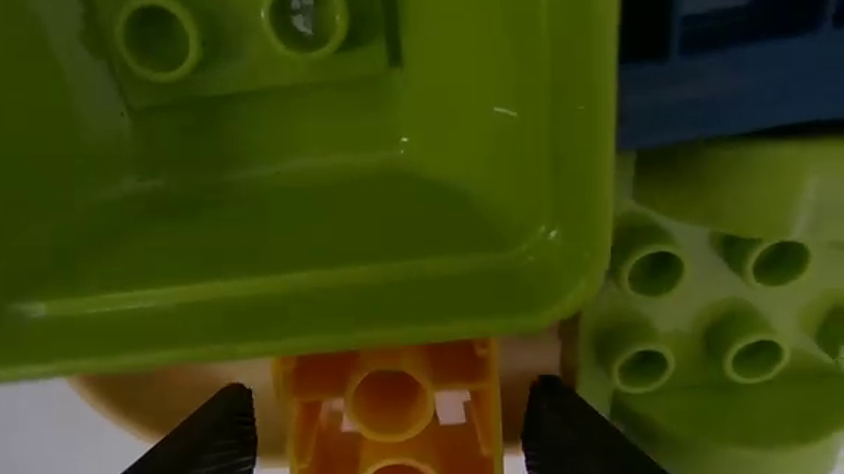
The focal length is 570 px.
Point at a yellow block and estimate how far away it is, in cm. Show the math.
Location: (400, 448)
Endpoints: (289, 458), (500, 443)
Apparent size = sqrt((500 - 289)**2 + (458 - 443)**2) = 212 px
Actual size ~ 2.9 cm
Distance from the camera = focal length * actual size / apparent size = 570 * 2.9 / 212 = 7.8 cm
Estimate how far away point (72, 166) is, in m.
0.06
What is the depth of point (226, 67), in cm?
6.4
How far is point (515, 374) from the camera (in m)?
0.09
